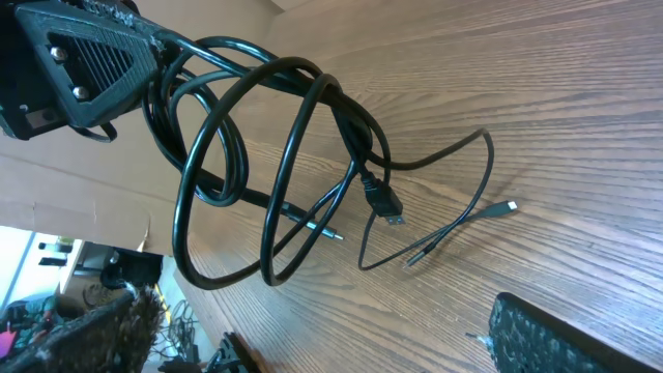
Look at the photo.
[INFO] distance from camera to the point at column 577, row 180 (centimetres): 30
[INFO] lens-to-point at column 547, row 347 distance (centimetres): 7
[INFO] greater camera distance (the point at column 642, row 292, the point at column 136, row 259): point at column 136, row 259
[INFO] the point at column 83, row 120 z-depth (centimetres): 19
[INFO] depth reading for the point at column 177, row 145 (centimetres): 20
